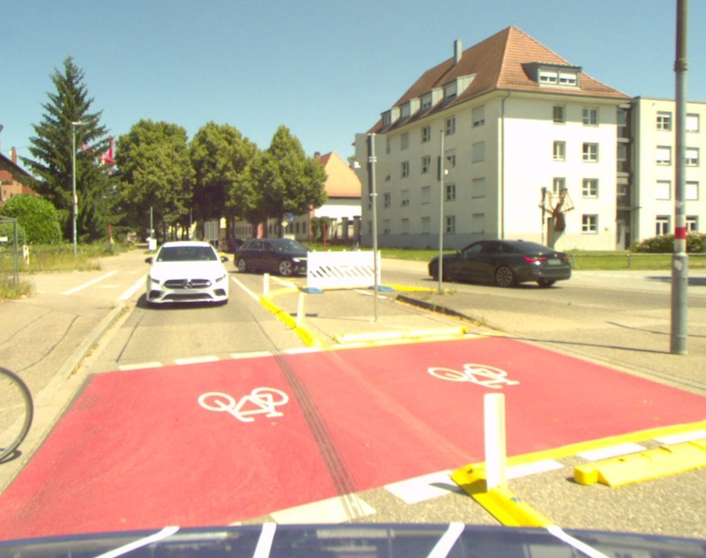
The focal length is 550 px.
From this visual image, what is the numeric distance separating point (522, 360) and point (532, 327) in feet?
7.30

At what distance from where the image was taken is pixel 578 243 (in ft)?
145

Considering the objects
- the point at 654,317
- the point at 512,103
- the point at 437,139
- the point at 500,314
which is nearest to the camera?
the point at 500,314

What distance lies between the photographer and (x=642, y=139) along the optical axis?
46.4 m

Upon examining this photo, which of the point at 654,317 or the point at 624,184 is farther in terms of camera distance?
the point at 624,184

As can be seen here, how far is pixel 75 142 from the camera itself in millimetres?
46689

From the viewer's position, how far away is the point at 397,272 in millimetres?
26161

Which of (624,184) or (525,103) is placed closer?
(525,103)

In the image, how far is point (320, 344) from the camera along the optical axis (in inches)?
335

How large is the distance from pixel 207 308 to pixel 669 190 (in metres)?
45.4

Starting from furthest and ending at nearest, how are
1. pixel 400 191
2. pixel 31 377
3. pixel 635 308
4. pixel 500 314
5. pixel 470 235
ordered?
1. pixel 400 191
2. pixel 470 235
3. pixel 635 308
4. pixel 500 314
5. pixel 31 377

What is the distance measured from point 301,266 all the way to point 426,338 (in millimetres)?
11387

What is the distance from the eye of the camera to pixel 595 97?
4312 centimetres

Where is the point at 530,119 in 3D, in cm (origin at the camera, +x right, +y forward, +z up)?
(1239, 4172, 1157)

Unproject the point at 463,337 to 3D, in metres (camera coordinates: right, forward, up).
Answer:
(1.67, 9.34, -0.91)

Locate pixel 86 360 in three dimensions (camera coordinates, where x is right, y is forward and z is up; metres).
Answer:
(-3.50, 6.87, -1.07)

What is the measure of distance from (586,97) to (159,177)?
4282cm

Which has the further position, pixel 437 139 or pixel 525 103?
pixel 437 139

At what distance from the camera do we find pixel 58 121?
4899cm

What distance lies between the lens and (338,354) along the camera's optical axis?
787 centimetres

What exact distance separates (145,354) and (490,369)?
15.2 feet

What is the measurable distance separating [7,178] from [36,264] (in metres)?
27.9

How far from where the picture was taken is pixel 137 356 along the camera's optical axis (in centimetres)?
746
